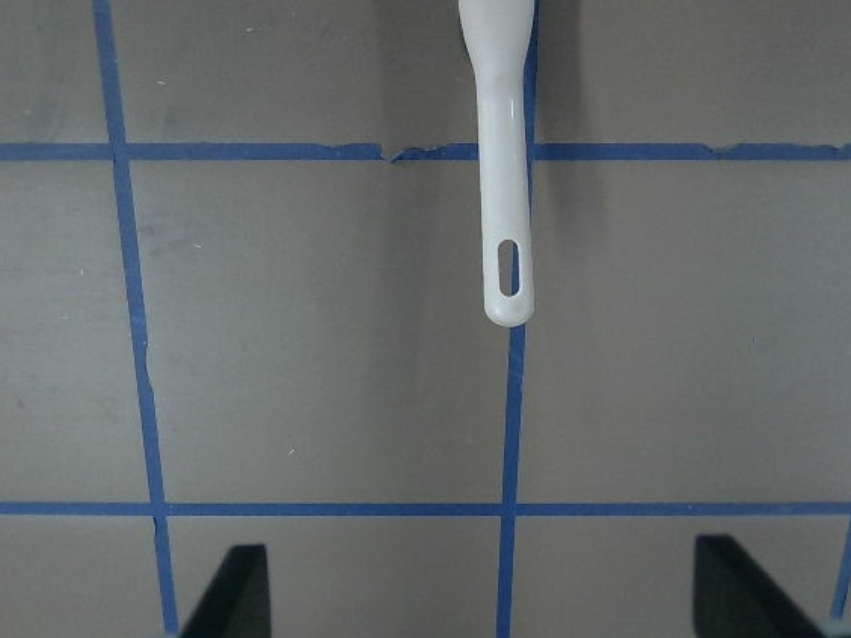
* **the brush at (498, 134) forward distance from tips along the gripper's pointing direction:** 19.2 centimetres
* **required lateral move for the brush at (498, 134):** Right
